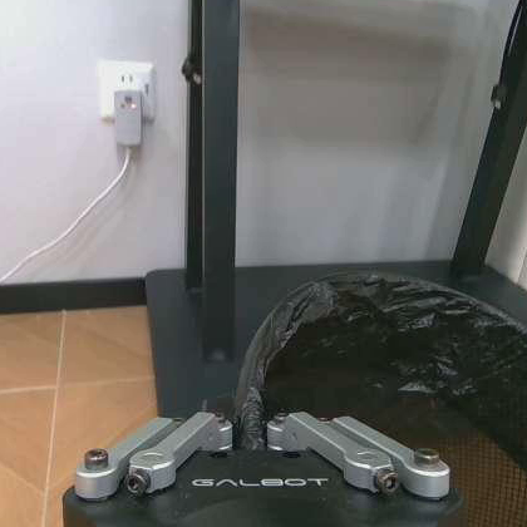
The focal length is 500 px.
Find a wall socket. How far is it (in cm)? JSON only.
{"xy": [114, 74], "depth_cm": 77.1}
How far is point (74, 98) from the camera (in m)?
0.78
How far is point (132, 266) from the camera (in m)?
0.93
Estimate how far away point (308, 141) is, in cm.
89.8
